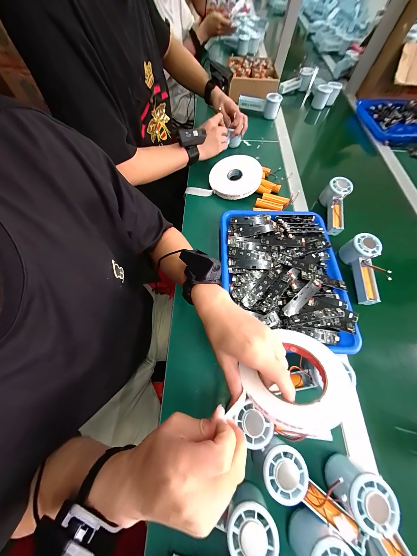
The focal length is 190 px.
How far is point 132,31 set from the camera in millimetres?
364

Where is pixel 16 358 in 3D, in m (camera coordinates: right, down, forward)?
(-0.175, 0.073, 0.172)

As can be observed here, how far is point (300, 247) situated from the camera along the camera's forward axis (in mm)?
412

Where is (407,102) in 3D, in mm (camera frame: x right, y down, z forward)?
(798, -706, 760)

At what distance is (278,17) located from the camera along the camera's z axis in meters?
1.48

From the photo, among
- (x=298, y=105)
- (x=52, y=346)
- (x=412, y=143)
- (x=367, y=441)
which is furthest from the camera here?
(x=298, y=105)

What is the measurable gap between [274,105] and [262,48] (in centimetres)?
82.8

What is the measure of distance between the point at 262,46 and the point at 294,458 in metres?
1.81

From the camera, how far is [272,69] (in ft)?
2.44

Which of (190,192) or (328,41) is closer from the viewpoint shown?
(190,192)

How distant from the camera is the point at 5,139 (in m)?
0.16

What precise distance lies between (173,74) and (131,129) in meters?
0.39

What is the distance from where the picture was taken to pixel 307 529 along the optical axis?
0.24m

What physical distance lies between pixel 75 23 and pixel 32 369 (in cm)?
46.4

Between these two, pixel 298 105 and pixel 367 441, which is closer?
pixel 367 441

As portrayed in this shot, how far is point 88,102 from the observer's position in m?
0.33

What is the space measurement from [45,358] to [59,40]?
1.422 feet

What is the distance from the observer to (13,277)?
6.18 inches

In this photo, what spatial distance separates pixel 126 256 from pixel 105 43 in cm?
36.0

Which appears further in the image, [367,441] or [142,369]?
[142,369]

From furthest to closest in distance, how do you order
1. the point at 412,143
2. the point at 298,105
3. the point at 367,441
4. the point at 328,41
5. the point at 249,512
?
the point at 328,41 > the point at 298,105 > the point at 412,143 > the point at 367,441 > the point at 249,512

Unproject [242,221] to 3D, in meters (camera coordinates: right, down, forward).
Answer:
(0.084, -0.139, 0.465)

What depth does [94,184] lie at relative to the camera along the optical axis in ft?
0.73
